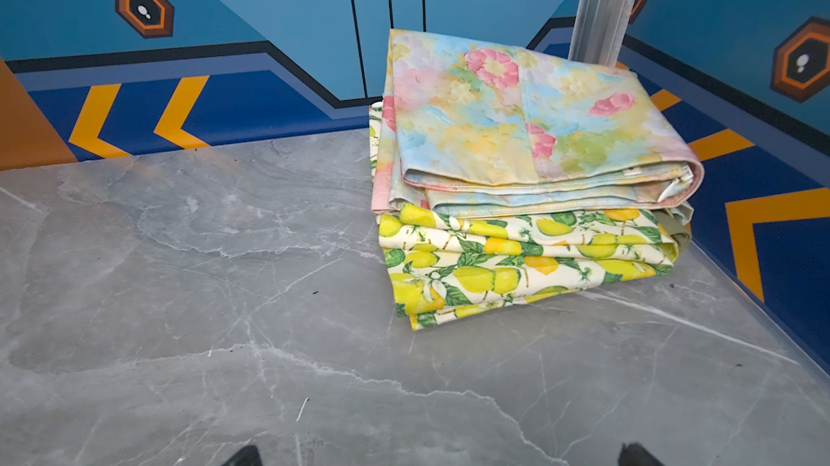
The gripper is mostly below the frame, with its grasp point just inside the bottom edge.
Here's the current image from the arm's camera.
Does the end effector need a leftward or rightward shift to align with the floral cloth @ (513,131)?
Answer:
Going by the photo, right.
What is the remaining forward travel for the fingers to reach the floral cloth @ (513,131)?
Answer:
Approx. 21.3 centimeters.
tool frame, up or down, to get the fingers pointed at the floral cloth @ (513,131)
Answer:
It's up.
